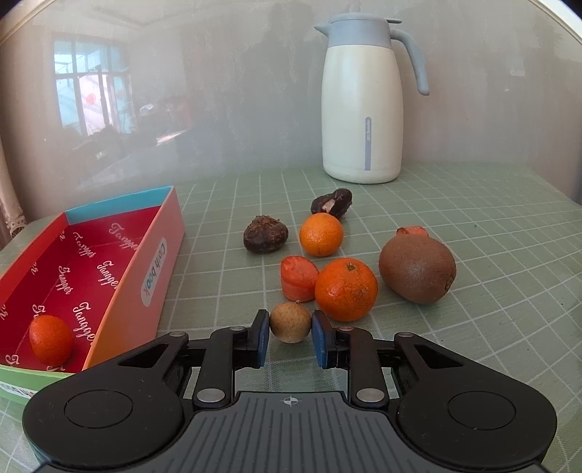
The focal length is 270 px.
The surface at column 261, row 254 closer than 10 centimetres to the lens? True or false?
False
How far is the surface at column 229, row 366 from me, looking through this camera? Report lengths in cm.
About 7.4 centimetres
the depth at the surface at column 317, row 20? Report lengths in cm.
About 33.0 centimetres
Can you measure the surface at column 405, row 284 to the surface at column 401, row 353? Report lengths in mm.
About 92 millimetres
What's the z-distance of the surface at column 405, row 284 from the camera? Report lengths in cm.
About 16.5 centimetres
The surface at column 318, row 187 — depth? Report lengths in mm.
About 373 millimetres
